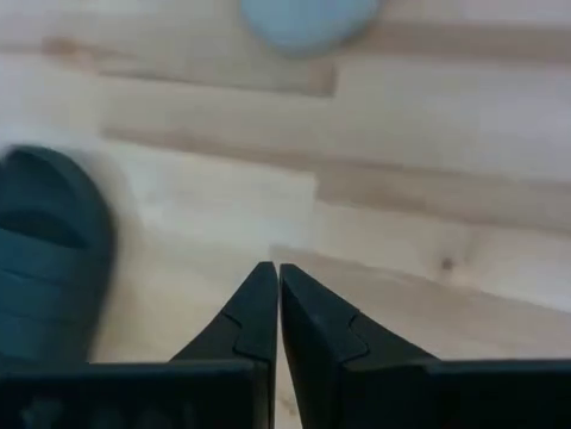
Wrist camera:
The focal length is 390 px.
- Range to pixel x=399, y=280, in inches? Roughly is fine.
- 8 inches
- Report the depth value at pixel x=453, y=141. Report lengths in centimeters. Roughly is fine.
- 20 centimeters
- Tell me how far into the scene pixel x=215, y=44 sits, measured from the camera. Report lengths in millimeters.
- 233 millimeters
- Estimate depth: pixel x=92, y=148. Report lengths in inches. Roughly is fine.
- 10 inches
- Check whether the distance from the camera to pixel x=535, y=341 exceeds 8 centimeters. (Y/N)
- Y
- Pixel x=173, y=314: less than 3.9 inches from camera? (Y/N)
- N
